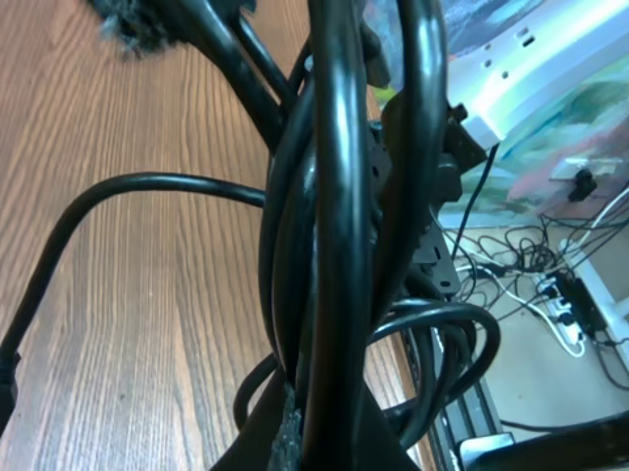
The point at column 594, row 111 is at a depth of 46 in.
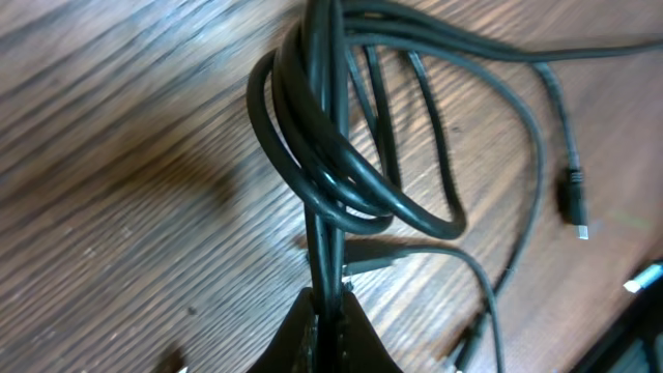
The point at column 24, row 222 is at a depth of 4 in.
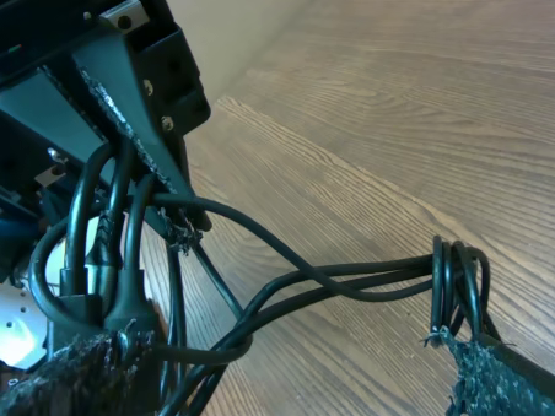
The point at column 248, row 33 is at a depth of 38 in.
